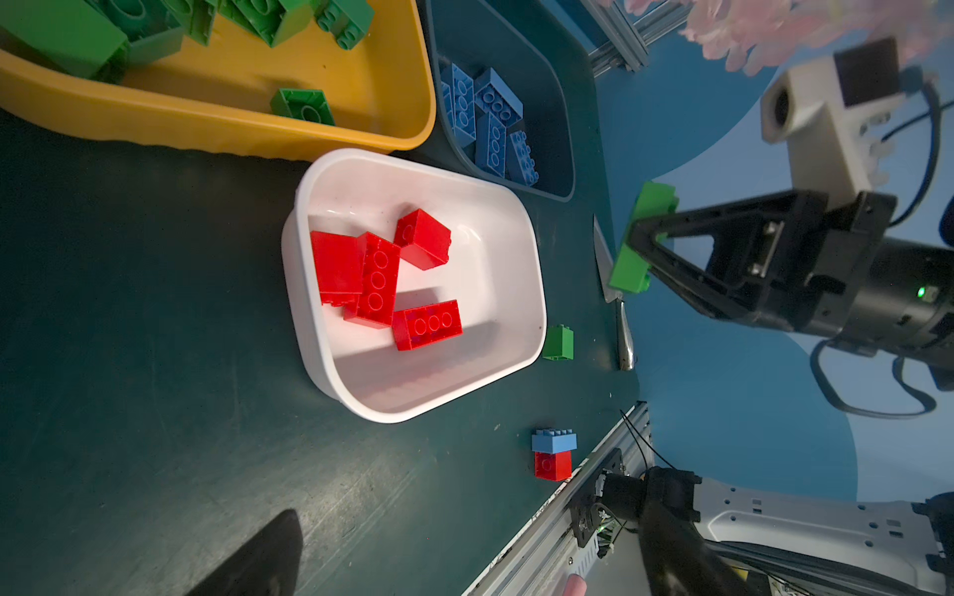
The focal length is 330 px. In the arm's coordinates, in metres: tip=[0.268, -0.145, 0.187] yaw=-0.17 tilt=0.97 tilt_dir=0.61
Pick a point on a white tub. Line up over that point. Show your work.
White tub: pixel (359, 189)
Spot straight below the gripper: (266, 445)
Error right in the image ≈ 0.038 m
Error up in the image ≈ 0.167 m
Image right, in the arm's axes = (cos(yaw), sin(yaw)) = (cos(-0.17), sin(-0.17)) = (0.986, -0.169)
Image up, in the arm's axes = (-sin(yaw), cos(yaw)) = (0.169, 0.986)
Move = error right × image right + error up × image up = 0.038 × (0.986, -0.169) + 0.167 × (0.169, 0.986) = (0.066, 0.158) m
Target = tip + move = (0.268, -0.145) + (0.066, 0.158) = (0.334, 0.013) m
Length of the move = √(0.066² + 0.158²) = 0.171 m
Lined up to begin with (within 0.02 m)? 0.171 ≥ 0.02, so no
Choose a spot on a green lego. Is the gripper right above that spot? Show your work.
Green lego: pixel (343, 17)
Spot straight below the gripper: (266, 445)
Error right in the image ≈ 0.018 m
Error up in the image ≈ 0.287 m
Image right, in the arm's axes = (cos(yaw), sin(yaw)) = (cos(-0.17), sin(-0.17)) = (0.986, -0.169)
Image up, in the arm's axes = (-sin(yaw), cos(yaw)) = (0.169, 0.986)
Move = error right × image right + error up × image up = 0.018 × (0.986, -0.169) + 0.287 × (0.169, 0.986) = (0.066, 0.280) m
Target = tip + move = (0.268, -0.145) + (0.066, 0.280) = (0.334, 0.135) m
Length of the move = √(0.066² + 0.280²) = 0.288 m
Lined up (within 0.02 m)? 0.288 ≥ 0.02, so no
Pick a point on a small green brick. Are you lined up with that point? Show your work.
Small green brick: pixel (558, 344)
Spot straight below the gripper: (266, 445)
Error right in the image ≈ 0.338 m
Error up in the image ≈ 0.083 m
Image right, in the arm's axes = (cos(yaw), sin(yaw)) = (cos(-0.17), sin(-0.17)) = (0.986, -0.169)
Image up, in the arm's axes = (-sin(yaw), cos(yaw)) = (0.169, 0.986)
Move = error right × image right + error up × image up = 0.338 × (0.986, -0.169) + 0.083 × (0.169, 0.986) = (0.347, 0.025) m
Target = tip + move = (0.268, -0.145) + (0.347, 0.025) = (0.615, -0.120) m
Length of the move = √(0.347² + 0.025²) = 0.348 m
Lined up (within 0.02 m)? 0.348 ≥ 0.02, so no
